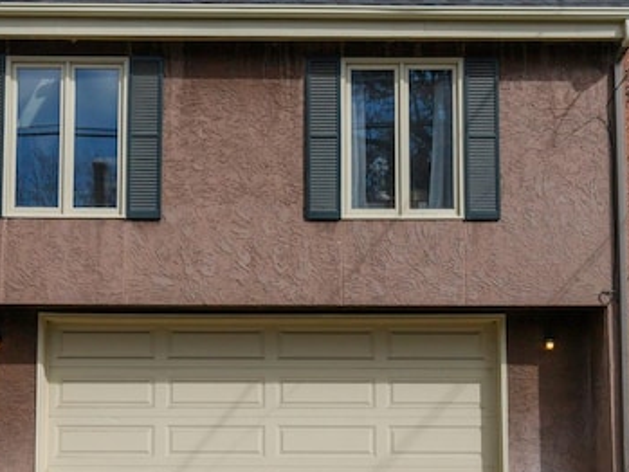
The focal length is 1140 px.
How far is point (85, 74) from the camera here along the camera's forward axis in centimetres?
1127

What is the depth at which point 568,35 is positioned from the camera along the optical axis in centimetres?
1129

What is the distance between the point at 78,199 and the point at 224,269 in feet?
5.24

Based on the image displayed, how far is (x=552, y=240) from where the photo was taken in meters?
11.4

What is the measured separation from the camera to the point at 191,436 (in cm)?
1171

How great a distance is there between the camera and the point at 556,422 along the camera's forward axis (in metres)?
11.7

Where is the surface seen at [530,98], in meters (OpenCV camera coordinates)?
(2.16, -1.38, 11.48)

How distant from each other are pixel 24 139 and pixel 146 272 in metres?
1.80

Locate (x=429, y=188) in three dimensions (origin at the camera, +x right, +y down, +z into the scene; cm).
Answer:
(115, -48, 1146)

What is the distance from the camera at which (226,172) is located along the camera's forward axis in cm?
1124

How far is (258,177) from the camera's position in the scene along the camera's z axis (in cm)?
1127

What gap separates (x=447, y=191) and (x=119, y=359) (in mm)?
3754

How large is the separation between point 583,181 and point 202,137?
379cm

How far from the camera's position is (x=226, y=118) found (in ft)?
37.1

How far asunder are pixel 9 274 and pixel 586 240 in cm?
564

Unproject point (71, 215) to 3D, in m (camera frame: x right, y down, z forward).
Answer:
(-2.38, -0.20, 11.10)

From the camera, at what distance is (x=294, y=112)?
11357 mm

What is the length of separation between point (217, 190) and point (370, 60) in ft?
6.59
